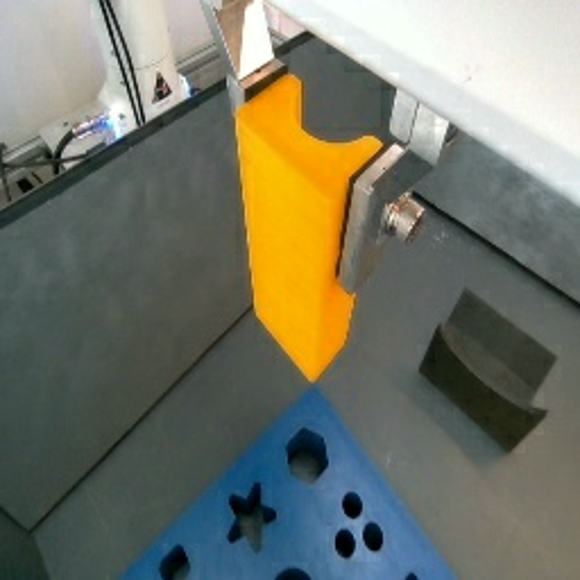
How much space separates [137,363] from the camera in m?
0.418

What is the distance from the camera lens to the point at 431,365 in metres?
0.434

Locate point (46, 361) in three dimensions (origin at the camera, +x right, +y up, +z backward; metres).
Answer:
(-0.249, -0.054, -0.369)

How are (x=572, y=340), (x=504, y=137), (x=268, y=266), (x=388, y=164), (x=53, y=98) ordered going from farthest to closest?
1. (x=53, y=98)
2. (x=572, y=340)
3. (x=268, y=266)
4. (x=388, y=164)
5. (x=504, y=137)

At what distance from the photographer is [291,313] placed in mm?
160

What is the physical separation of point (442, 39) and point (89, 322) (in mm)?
410

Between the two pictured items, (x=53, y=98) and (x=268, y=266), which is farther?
(x=53, y=98)

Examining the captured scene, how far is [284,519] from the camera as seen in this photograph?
0.326m

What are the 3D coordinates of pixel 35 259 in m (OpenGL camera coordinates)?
(-0.257, 0.026, -0.364)

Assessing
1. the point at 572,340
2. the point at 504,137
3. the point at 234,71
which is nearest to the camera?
the point at 504,137

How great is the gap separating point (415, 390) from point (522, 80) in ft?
1.371

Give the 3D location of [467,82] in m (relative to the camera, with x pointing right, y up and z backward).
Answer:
(0.035, 0.030, -0.068)

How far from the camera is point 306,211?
11.8 cm

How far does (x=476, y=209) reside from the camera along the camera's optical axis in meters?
0.565

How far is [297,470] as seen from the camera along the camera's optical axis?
39.2cm

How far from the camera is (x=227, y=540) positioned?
0.317 metres

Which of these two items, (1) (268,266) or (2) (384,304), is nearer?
(1) (268,266)

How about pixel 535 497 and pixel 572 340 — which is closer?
pixel 535 497

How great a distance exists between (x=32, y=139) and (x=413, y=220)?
0.882 metres

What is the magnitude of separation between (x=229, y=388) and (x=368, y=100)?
1.431ft

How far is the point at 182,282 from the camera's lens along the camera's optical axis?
0.446 meters

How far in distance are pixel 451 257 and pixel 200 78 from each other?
67.4 centimetres

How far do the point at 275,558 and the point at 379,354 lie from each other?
0.777ft
